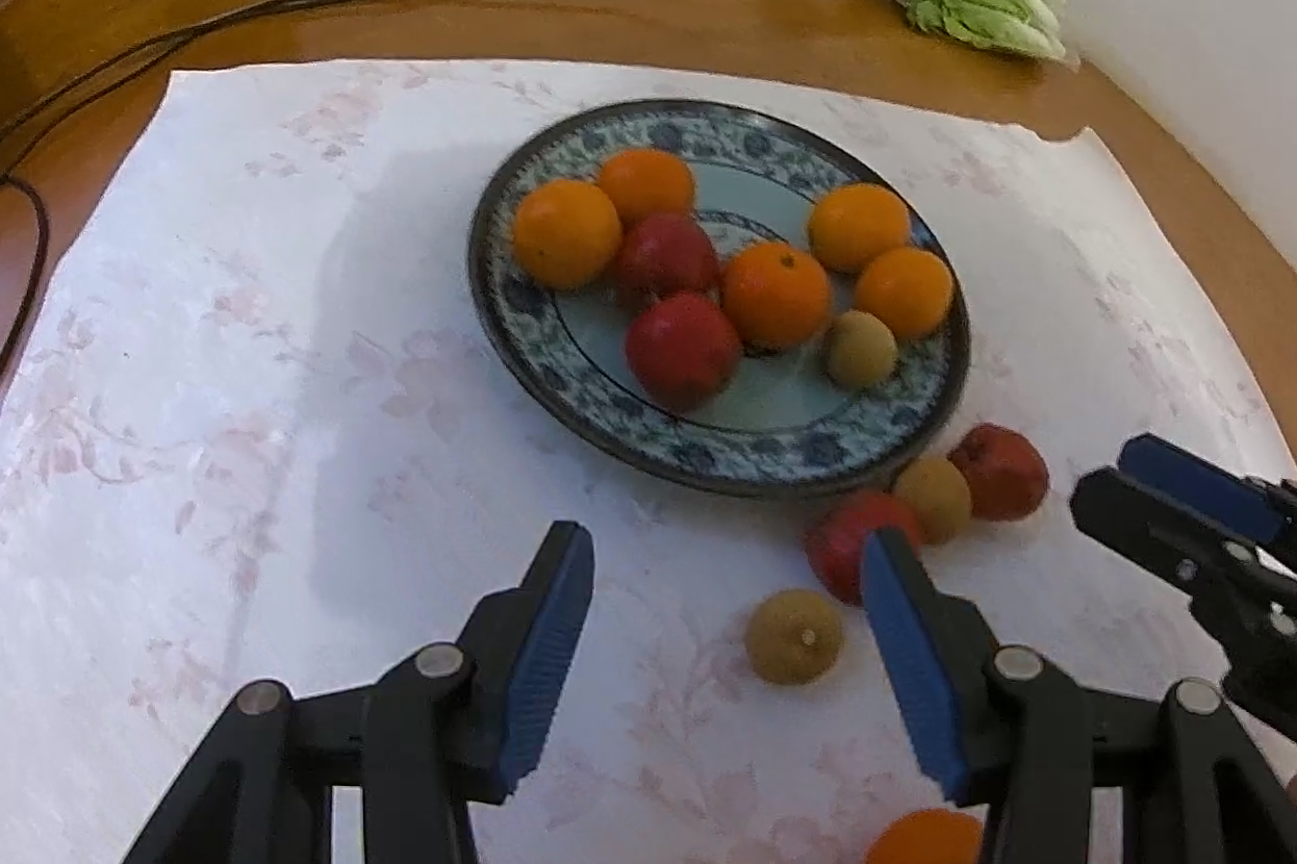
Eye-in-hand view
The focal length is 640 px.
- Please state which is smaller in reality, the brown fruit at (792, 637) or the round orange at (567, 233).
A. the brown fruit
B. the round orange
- A
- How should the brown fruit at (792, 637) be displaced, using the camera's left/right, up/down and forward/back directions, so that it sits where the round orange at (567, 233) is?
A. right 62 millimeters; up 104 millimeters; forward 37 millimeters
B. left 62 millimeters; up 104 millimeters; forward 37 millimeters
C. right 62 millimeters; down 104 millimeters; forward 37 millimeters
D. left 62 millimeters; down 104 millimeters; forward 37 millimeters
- B
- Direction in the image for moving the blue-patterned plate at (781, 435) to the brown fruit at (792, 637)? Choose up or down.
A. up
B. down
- B
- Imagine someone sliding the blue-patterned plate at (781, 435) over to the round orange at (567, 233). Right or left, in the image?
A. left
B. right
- A
